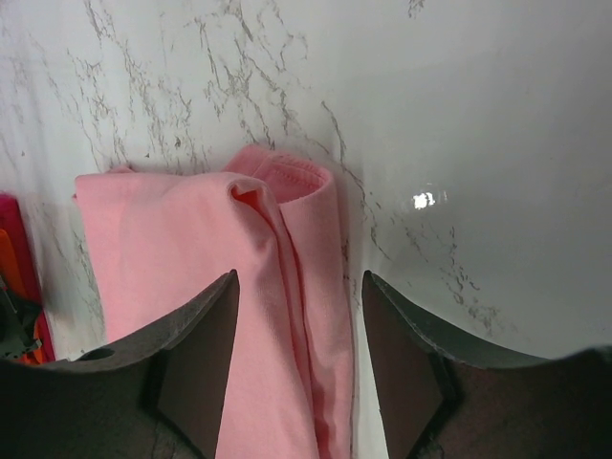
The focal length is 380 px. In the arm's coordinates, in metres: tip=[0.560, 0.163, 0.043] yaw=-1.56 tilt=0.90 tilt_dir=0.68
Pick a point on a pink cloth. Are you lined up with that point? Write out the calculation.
Pink cloth: pixel (164, 234)
Where the gripper would land if it went straight down: (310, 278)
Offset right in the image ≈ -0.097 m
Offset up in the image ≈ 0.007 m
Image right, in the arm's axes = (cos(yaw), sin(yaw)) = (cos(-1.56), sin(-1.56)) = (0.011, -1.000)
Image up, in the arm's axes = (-sin(yaw), cos(yaw)) = (1.000, 0.011)
Move = offset right × image right + offset up × image up = -0.097 × (0.011, -1.000) + 0.007 × (1.000, 0.011) = (0.006, 0.097) m
Goal = tip + move = (0.560, 0.163) + (0.006, 0.097) = (0.566, 0.260) m
Distance to move = √(0.006² + 0.097²) = 0.097 m
Lined up (within 0.02 m)? 0.097 ≥ 0.02, so no
